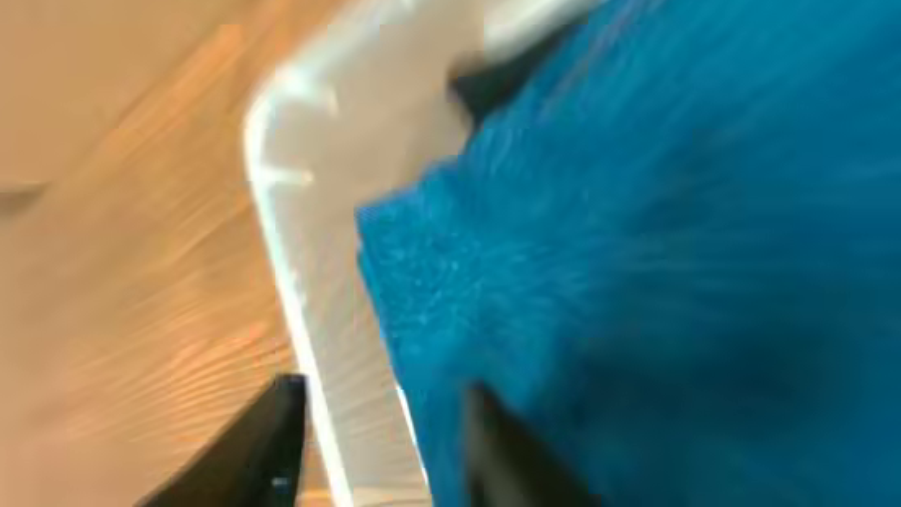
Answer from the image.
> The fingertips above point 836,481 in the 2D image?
Yes.
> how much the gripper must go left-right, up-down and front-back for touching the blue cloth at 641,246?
You'd move 5.7 centimetres to the right, 1.5 centimetres up and 3.0 centimetres forward.
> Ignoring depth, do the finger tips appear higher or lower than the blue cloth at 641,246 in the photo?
The finger tips are lower in the photo.
